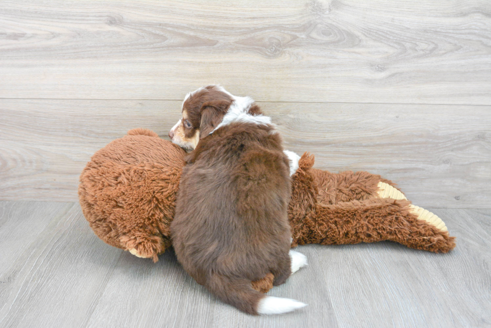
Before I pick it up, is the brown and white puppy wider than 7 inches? no
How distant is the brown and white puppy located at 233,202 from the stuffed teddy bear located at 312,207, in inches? about 6.3 inches
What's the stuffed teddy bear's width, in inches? about 7.8 inches
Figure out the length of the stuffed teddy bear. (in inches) about 20.2 inches
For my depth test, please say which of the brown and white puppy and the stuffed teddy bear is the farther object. the stuffed teddy bear
